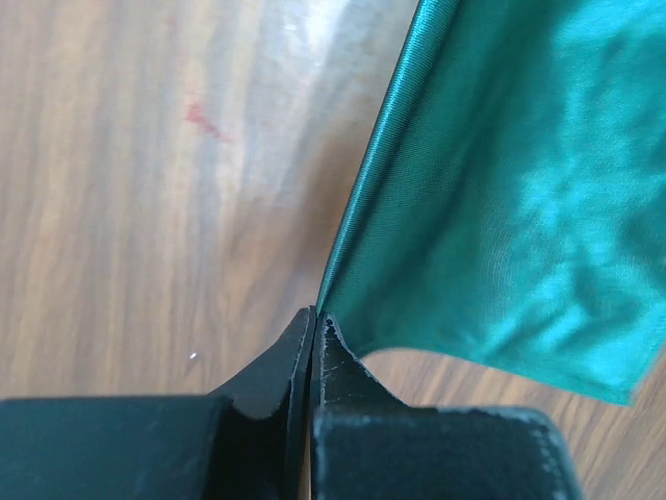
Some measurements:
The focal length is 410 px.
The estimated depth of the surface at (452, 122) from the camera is 19.5 cm.
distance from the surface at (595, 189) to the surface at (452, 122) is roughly 8.5 cm
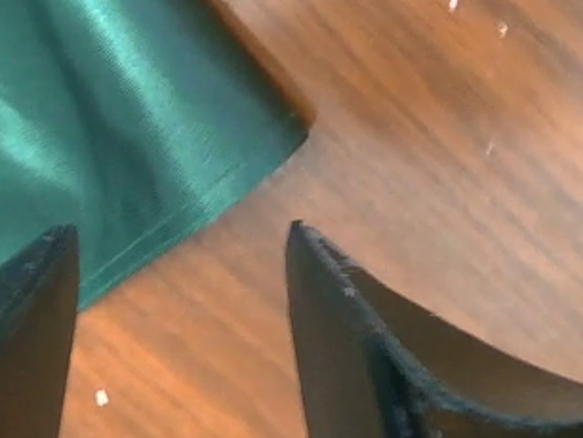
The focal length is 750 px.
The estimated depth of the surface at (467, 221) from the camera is 18.9 cm.
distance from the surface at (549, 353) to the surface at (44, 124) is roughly 14.7 cm
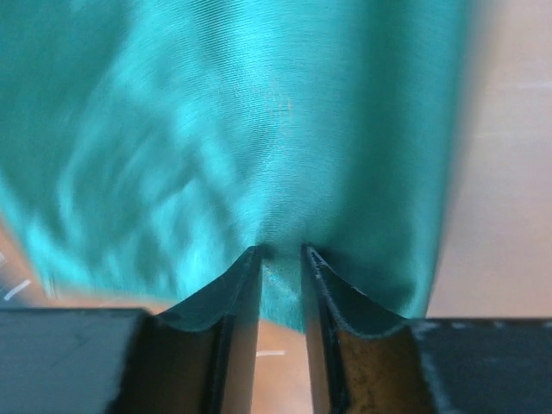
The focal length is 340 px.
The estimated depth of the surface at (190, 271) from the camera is 17.6 cm.
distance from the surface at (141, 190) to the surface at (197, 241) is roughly 3.6 cm
